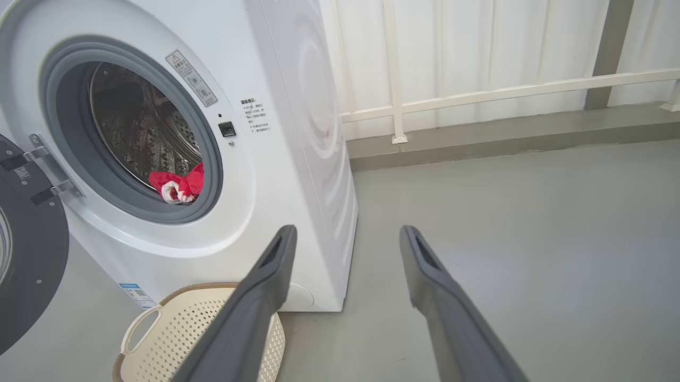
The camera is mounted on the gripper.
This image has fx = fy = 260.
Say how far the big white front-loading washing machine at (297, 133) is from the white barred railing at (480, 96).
111.7 cm
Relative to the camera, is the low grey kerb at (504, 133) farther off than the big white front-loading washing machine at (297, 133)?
yes
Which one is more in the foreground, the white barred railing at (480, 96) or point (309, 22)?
point (309, 22)
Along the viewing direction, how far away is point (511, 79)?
112.6 cm
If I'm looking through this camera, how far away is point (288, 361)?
57.4 cm
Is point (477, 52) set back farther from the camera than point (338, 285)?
yes
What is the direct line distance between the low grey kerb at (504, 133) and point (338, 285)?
106.0 cm
